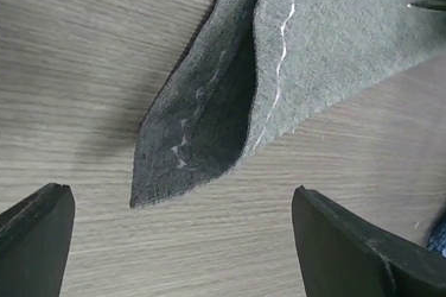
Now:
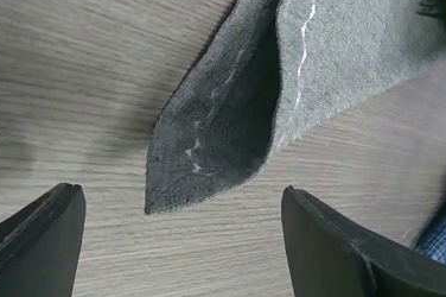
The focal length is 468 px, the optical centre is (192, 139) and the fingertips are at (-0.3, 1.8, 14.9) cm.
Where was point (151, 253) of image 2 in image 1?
[147, 245]
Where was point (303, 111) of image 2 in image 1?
[289, 106]
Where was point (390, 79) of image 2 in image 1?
[383, 71]
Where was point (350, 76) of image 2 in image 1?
[339, 70]
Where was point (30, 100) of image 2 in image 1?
[19, 106]
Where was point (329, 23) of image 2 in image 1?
[313, 20]
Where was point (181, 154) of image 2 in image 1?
[168, 151]
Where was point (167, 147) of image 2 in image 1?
[154, 145]
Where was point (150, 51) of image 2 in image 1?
[132, 56]
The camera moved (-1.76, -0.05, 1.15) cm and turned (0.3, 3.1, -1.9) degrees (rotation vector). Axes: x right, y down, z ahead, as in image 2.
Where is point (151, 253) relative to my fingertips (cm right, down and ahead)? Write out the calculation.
Match in image 1: (147, 245)
Lens distortion: small
Without the rotation = (147, 245) rotated by (-0.3, -3.1, 1.9) degrees = (118, 246)
Parallax in x = 118 - 151 = -33 px
Pixels from centre = 118 - 192 = -74 px
Depth = (focal length * move right - pixels from centre * move ahead) / parallax = (468 * (-1.76) - (-74) * 1.15) / (-33) = (-823.68 - (-85.1)) / (-33) = -738.58 / (-33) = 22.4 cm
Right of the camera = (x - centre x) * depth / focal length = (151 - 192) * 22.4 / 468 = -2.0 cm
Down from the camera = (y - centre y) * depth / focal length = (253 - 139) * 22.4 / 468 = 5.5 cm
From the fingertips = (right, down, depth) - fingertips = (-2.0, 5.5, 22.4) - (-0.3, 1.8, 14.9) = (-1.7, 3.7, 7.5) cm
Between the fingers? no
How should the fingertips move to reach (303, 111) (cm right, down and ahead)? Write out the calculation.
Match in image 1: (289, 106)
Lens distortion: small
Without the rotation = (289, 106) rotated by (-0.3, -3.1, 1.9) degrees = (264, 112)
Parallax in x = 264 - 303 = -39 px
Pixels from centre = 264 - 192 = 72 px
Depth = (focal length * move right - pixels from centre * move ahead) / parallax = (468 * (-1.76) - 72 * 1.15) / (-39) = (-823.68 - 82.8) / (-39) = -906.48 / (-39) = 23.2 cm
Right of the camera = (x - centre x) * depth / focal length = (303 - 192) * 23.2 / 468 = 5.5 cm
Down from the camera = (y - centre y) * depth / focal length = (111 - 139) * 23.2 / 468 = -1.4 cm
From the fingertips = (right, down, depth) - fingertips = (5.5, -1.4, 23.2) - (-0.3, 1.8, 14.9) = (5.8, -3.2, 8.3) cm
Between the fingers? no
